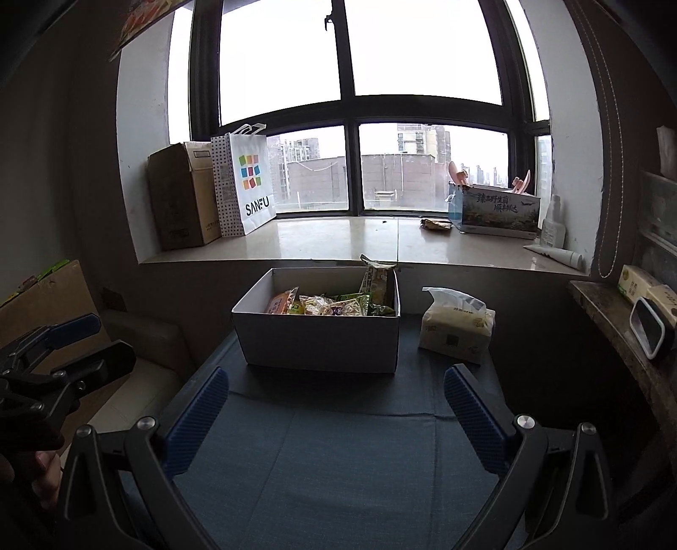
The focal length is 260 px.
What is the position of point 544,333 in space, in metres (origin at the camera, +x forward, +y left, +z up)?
(0.525, -0.567, -0.108)

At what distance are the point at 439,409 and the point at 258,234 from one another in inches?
32.02

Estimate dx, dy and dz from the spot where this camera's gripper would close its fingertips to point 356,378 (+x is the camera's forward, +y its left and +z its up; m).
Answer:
(0.306, -0.038, -0.112)

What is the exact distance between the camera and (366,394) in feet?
1.312

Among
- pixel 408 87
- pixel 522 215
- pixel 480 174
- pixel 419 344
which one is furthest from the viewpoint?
pixel 480 174

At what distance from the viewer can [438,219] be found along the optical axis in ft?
3.212

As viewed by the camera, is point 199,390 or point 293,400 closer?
point 199,390

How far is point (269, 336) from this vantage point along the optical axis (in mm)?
440

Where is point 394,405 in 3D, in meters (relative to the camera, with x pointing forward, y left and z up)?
(0.372, -0.094, -0.177)

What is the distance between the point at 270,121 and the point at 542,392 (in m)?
1.522

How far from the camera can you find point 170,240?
2.814ft

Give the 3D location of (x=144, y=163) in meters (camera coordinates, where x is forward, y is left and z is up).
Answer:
(0.719, 0.733, 0.501)

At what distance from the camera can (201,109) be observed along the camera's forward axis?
0.938m

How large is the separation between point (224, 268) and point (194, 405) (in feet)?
2.183

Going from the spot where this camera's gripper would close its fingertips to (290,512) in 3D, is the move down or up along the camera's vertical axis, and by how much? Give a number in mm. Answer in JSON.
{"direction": "down", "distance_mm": 227}

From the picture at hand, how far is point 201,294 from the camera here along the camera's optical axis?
0.750m

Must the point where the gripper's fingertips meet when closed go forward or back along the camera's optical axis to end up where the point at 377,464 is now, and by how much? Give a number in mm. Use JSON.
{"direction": "forward", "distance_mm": 155}

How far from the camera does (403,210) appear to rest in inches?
41.60

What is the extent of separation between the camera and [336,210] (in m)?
1.122

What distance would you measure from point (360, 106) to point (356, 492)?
3.873 feet

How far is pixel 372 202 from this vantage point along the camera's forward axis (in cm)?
107.9

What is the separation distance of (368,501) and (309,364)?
0.263 meters

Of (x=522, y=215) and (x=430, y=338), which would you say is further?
(x=522, y=215)

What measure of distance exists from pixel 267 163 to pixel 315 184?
0.247 m

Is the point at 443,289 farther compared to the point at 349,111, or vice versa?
the point at 349,111

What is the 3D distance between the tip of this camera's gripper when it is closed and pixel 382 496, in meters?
0.245

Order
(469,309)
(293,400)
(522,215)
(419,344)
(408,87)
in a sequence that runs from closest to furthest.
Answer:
(293,400) < (469,309) < (419,344) < (522,215) < (408,87)
